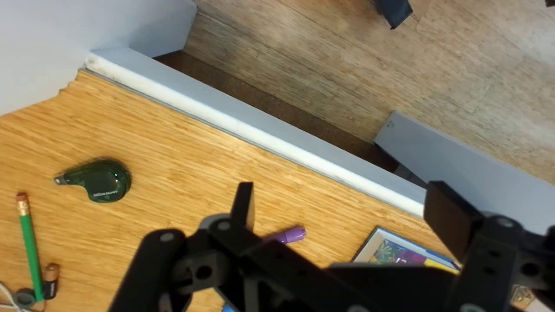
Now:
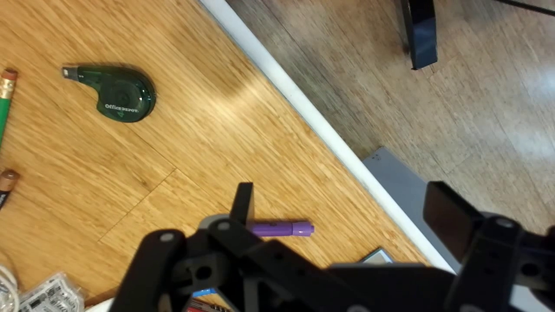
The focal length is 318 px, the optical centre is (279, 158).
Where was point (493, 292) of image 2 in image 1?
on the gripper
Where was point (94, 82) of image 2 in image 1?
[78, 181]
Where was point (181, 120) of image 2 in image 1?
[157, 183]
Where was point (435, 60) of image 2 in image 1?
[410, 9]
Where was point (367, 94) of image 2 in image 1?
[358, 68]
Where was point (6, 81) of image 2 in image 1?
[20, 203]
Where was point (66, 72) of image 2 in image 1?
[57, 180]
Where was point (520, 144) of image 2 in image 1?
[543, 54]
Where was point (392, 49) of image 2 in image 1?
[366, 16]
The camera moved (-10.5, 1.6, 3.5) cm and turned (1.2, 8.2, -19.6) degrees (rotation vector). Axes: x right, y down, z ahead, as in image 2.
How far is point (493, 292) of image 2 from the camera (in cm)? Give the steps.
Match in image 1: it moves with the camera, so can't triangulate
Estimated depth ≈ 7.5 cm
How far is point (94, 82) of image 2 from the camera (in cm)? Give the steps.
Match in image 1: (78, 181)
Lens distortion: small
Without the rotation = (78, 181) rotated by (-1.2, -8.2, 19.6) degrees = (12, 106)
Parallax in x = 12 − 94 = -82 px
Pixels from centre = 12 − 279 = -267 px
Depth = (focal length × move right − pixels from centre × move ahead) / parallax = (318 × (-10.5) − (-267) × 3.5) / (-82) = (-3339 − (-934.5)) / (-82) = -2404.5 / (-82) = 29.3 cm
